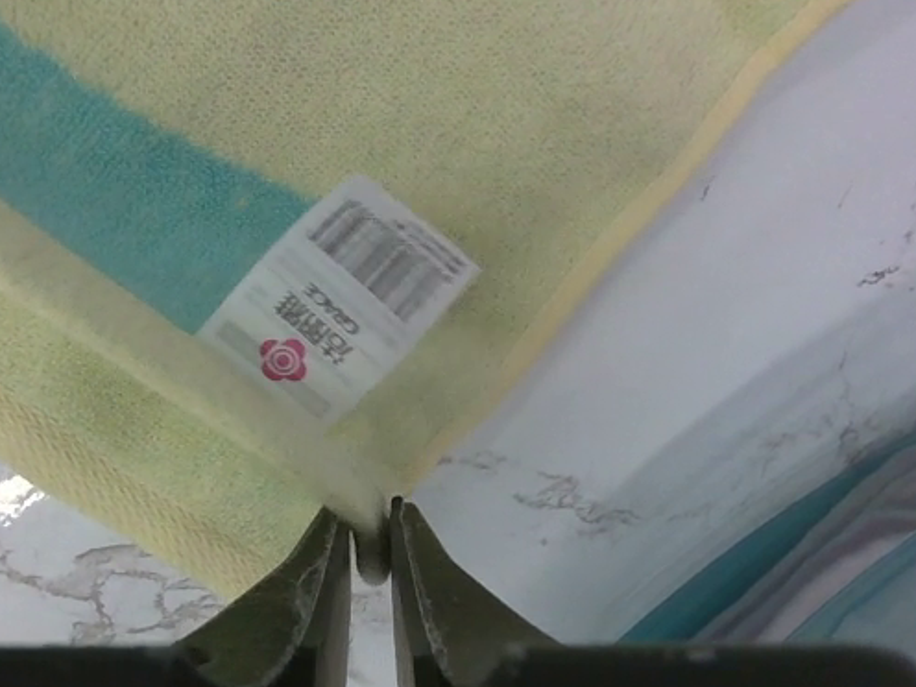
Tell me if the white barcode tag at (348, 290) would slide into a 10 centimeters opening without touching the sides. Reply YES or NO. YES.
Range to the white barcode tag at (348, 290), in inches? 6.4 inches.
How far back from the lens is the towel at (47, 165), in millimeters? 144 millimeters.
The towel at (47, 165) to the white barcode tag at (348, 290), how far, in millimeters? 66 millimeters.
